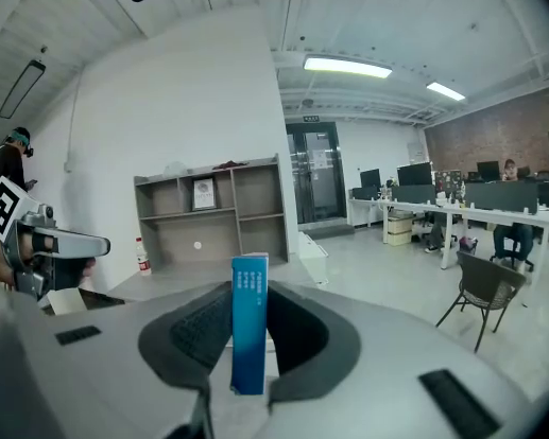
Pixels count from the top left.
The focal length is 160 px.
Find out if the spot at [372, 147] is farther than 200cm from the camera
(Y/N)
Y
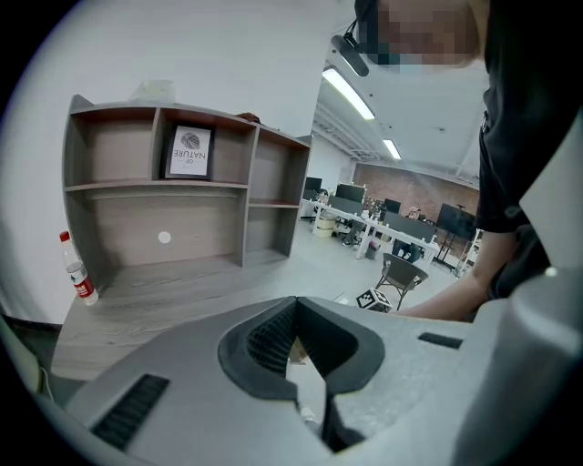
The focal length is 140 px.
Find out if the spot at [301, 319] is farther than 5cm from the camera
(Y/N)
Y
